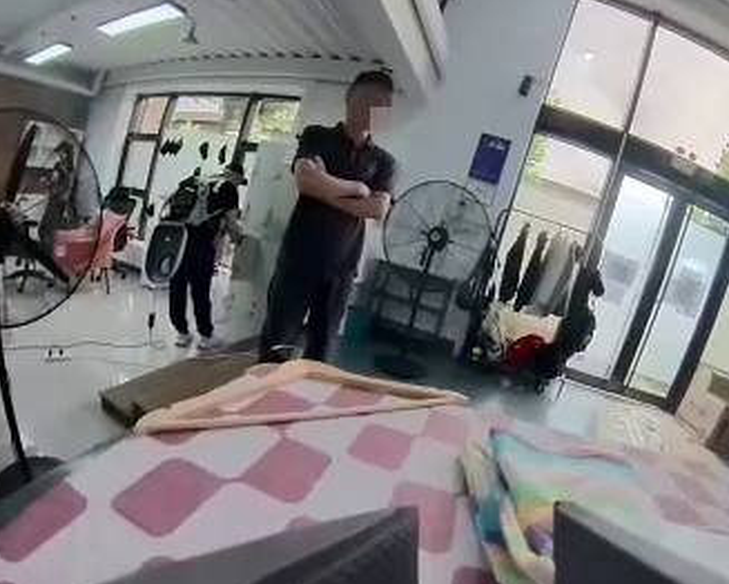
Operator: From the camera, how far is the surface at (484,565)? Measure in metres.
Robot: 0.206 m
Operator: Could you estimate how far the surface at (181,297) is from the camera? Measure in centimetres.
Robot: 288.4 cm
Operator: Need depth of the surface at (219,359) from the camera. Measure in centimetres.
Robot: 249.7 cm
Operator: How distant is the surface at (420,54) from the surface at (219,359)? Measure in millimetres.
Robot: 2812 mm
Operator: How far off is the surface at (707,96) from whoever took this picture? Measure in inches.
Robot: 88.8 in
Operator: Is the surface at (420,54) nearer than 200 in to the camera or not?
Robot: Yes
